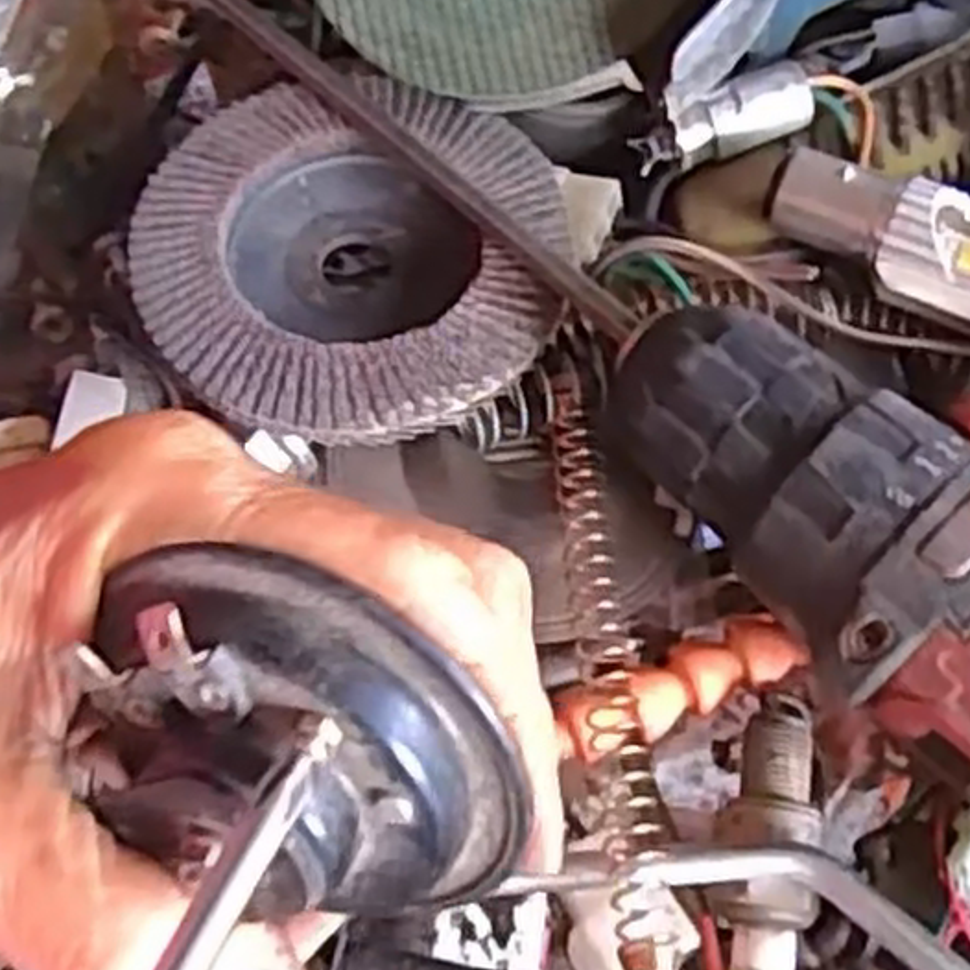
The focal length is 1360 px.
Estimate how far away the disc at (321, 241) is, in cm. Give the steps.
Opposite edges: (125, 247), (572, 247)
Actual span ≈ 10.1 cm
Span in the image = 572 - 125 = 447 px
Distance = focal length × actual span / span in the image = 1360 × 10.1 / 447 = 30.7 cm
